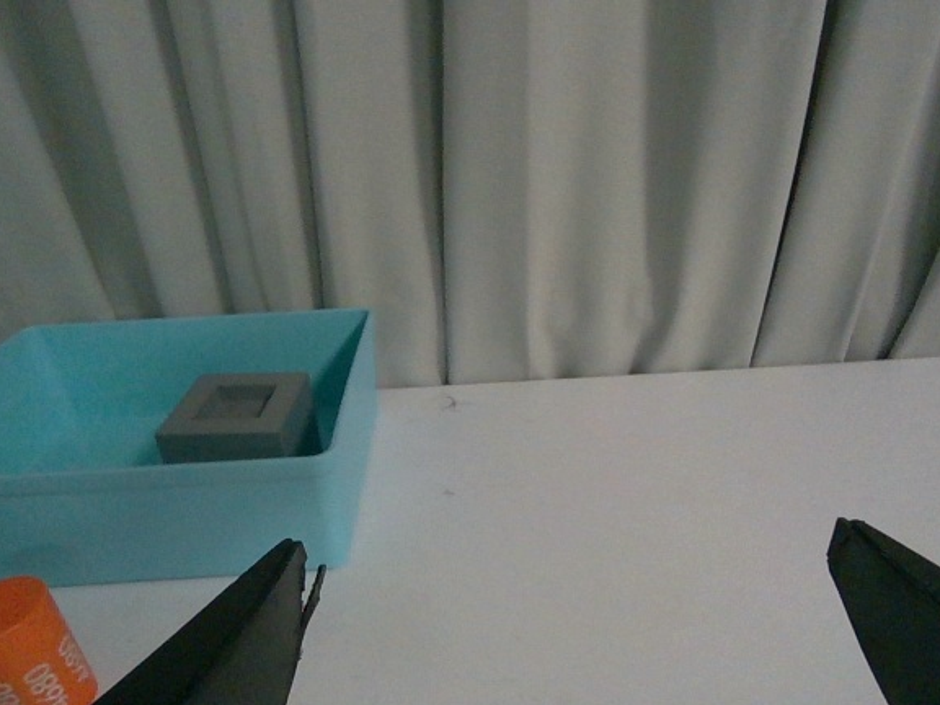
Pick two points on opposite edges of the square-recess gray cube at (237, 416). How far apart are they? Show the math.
Real size ≈ 10.7 cm
Endpoints: (166, 420), (311, 412)
Size in pixels = √((311 - 166)² + (420 - 412)²) = 145 px
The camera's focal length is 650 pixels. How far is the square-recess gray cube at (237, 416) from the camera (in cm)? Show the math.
Distance = focal length × real size / size in pixels = 650 × 10.7 / 145 = 48.0 cm
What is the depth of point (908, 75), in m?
0.523
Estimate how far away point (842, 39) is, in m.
0.509
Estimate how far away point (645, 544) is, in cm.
47.9
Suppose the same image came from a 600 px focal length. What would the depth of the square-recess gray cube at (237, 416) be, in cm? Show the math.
Distance = focal length × real size / size in pixels = 600 × 10.7 / 145 = 44.3 cm
